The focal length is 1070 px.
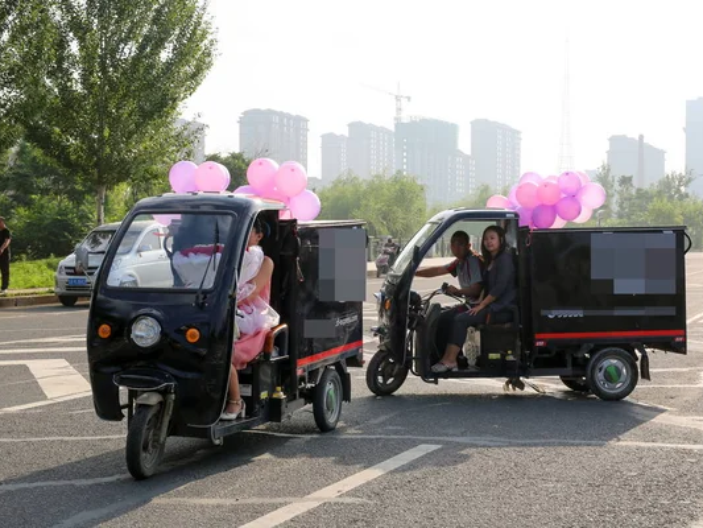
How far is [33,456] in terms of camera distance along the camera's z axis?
7.57 m

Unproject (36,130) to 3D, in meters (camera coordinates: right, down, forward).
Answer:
(-8.28, -3.52, 28.28)

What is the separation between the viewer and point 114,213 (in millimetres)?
44724

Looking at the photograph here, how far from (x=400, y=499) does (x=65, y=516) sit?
1899 mm

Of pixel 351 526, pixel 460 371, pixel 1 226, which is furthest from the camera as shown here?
pixel 1 226

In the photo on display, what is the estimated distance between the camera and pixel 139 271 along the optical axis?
7.31 meters

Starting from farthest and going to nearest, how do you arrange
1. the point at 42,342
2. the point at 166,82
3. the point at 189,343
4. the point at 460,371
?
the point at 166,82 → the point at 42,342 → the point at 460,371 → the point at 189,343

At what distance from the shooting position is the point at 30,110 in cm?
2489

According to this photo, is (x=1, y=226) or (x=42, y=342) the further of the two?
(x=1, y=226)

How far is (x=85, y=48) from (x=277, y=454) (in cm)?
2255

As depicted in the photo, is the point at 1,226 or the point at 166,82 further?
the point at 166,82

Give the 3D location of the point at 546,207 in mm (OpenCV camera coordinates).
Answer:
(2107, -605, 11580)

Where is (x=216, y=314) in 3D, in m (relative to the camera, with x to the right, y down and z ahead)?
(-0.87, 0.33, 6.98)

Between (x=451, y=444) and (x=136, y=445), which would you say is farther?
(x=451, y=444)

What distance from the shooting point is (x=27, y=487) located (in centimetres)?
660

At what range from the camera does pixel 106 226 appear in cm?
2213

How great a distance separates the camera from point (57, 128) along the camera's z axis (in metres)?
28.6

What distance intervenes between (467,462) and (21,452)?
317 cm

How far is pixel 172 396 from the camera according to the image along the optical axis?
22.6 ft

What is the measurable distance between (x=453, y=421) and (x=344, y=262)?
64.8 inches

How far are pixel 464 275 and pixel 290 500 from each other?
4891 millimetres

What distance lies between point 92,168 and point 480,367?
2096 centimetres

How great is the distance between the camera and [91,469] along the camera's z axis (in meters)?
7.14
